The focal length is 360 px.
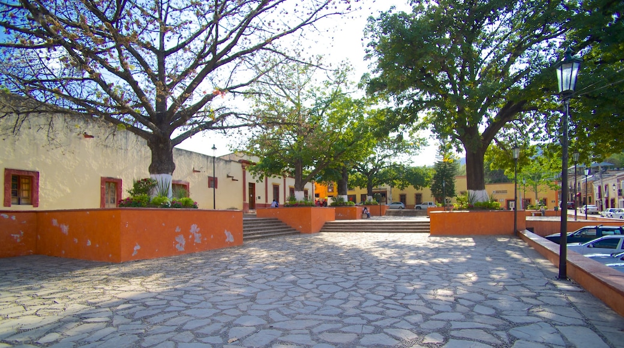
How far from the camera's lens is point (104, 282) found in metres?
6.18

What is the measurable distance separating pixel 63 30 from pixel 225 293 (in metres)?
6.71

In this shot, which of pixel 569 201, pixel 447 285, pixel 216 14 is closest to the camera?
pixel 447 285

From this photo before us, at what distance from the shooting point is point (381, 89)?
49.5 feet

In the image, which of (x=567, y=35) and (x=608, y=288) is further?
(x=567, y=35)

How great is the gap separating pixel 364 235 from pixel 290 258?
7385mm

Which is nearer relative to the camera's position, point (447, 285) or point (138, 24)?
point (447, 285)

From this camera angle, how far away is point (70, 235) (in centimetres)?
938

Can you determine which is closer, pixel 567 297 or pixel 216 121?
pixel 567 297

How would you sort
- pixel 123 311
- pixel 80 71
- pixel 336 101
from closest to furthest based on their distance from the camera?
pixel 123 311 → pixel 80 71 → pixel 336 101

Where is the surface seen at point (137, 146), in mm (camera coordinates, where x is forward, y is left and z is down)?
(16844, 8291, -1323)

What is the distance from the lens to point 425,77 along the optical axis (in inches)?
549

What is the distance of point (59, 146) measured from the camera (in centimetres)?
1331

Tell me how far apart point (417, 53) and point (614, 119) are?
670cm

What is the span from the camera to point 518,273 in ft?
21.4

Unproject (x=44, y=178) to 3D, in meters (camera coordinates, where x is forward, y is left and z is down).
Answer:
(12.97, 9.76, 0.16)

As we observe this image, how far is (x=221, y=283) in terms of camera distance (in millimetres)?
6020

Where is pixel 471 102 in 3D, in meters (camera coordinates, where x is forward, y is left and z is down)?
(12.22, -5.50, -2.45)

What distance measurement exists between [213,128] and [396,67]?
688 cm

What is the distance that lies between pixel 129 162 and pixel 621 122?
1925cm

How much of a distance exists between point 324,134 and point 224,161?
9.47 meters

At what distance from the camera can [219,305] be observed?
185 inches

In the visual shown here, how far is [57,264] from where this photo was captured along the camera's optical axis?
836cm
